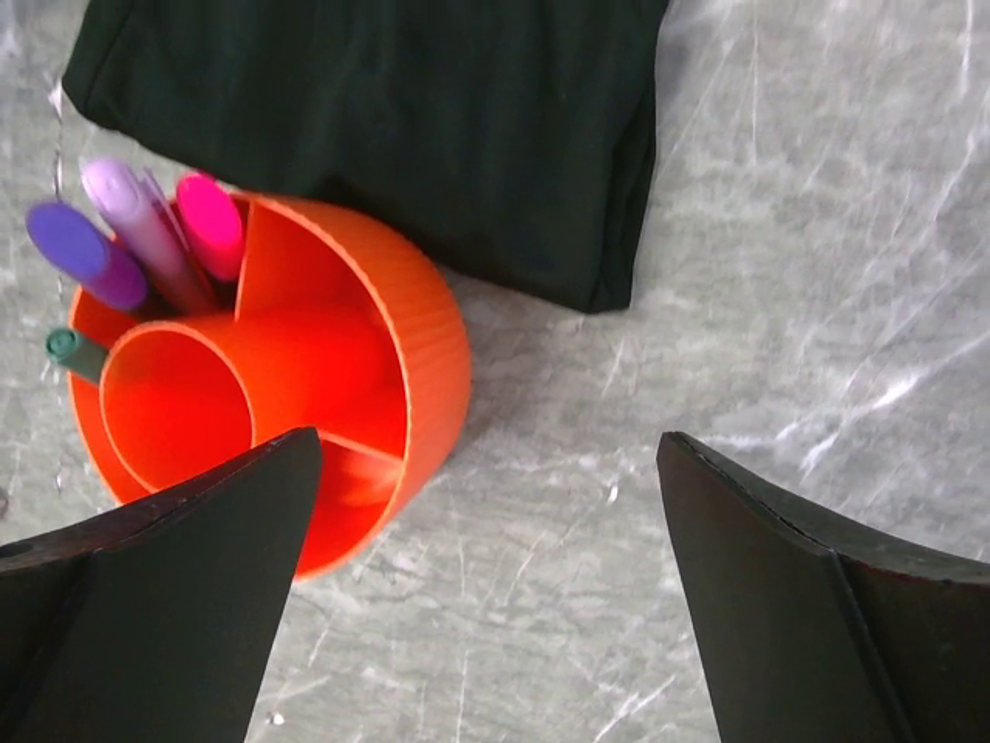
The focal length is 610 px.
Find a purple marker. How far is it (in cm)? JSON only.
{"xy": [67, 239], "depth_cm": 16.6}
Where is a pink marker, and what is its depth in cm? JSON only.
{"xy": [211, 220], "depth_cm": 19.1}
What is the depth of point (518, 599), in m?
0.32
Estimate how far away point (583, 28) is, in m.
0.23
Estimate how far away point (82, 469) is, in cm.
37.8
